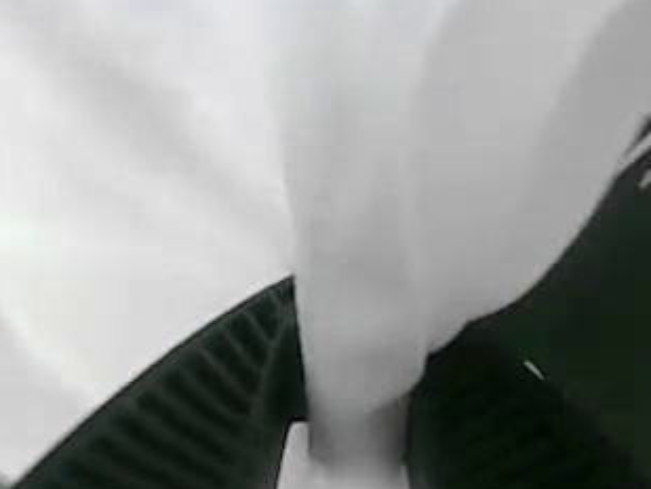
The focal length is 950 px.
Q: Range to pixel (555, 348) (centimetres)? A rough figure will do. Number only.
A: 18
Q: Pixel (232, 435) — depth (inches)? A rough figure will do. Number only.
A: 4
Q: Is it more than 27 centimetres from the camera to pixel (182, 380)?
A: no
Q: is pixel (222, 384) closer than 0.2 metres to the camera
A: yes
